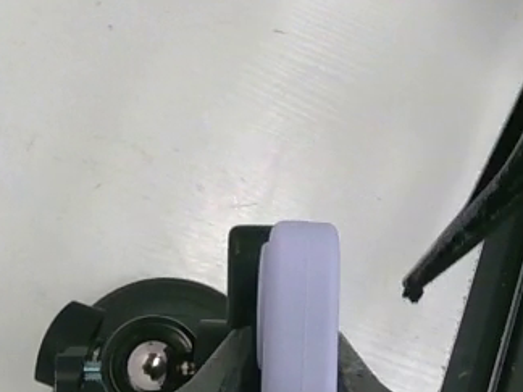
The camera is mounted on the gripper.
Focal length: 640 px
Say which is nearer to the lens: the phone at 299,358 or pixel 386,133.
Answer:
The phone at 299,358 is closer.
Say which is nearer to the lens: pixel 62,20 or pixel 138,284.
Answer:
Pixel 138,284 is closer.
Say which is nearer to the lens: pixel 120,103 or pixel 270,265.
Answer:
Pixel 270,265 is closer.
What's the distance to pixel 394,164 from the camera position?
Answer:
Somewhere near 39.6cm.
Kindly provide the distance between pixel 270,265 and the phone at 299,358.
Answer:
Around 1.6cm, point to point.
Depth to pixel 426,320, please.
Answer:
36.8cm from the camera.
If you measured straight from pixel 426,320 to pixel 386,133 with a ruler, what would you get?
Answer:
That's roughly 11.9cm.
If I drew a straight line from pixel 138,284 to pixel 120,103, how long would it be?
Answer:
roughly 11.0cm
